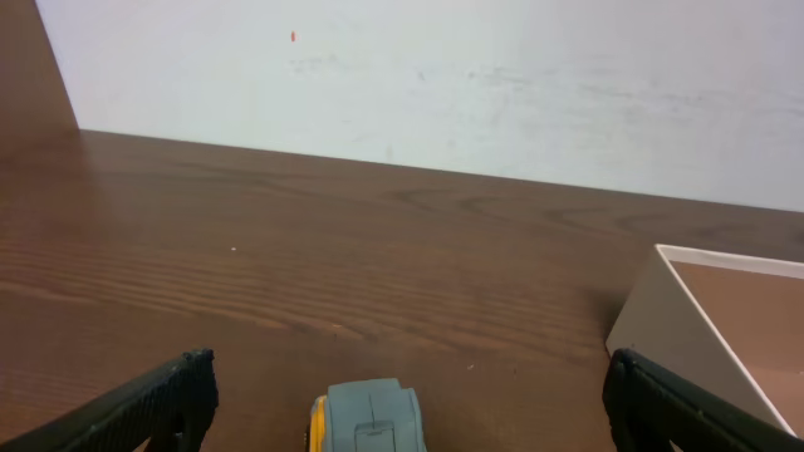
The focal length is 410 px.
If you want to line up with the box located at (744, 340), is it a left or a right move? right
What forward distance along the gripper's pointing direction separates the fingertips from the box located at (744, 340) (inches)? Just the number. 6.8
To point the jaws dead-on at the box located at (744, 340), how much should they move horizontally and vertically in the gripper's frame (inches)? 10.4 right, 5.8 down
